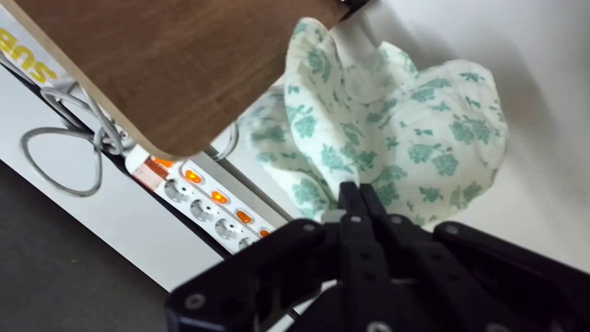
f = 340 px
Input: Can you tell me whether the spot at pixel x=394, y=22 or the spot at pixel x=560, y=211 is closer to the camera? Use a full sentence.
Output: Checking the spot at pixel x=394, y=22 against the spot at pixel x=560, y=211, the one with less depth is the spot at pixel x=394, y=22.
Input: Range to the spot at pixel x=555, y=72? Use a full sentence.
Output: The distance from the camera to the spot at pixel x=555, y=72 is 13.3 in.
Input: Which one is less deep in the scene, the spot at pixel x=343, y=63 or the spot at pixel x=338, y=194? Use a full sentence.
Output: Between the spot at pixel x=343, y=63 and the spot at pixel x=338, y=194, the one that comes first in depth is the spot at pixel x=338, y=194.
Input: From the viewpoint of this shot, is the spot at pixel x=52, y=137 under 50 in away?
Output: Yes.
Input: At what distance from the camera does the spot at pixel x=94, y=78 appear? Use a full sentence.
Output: The spot at pixel x=94, y=78 lies at roughly 6.0 in from the camera.
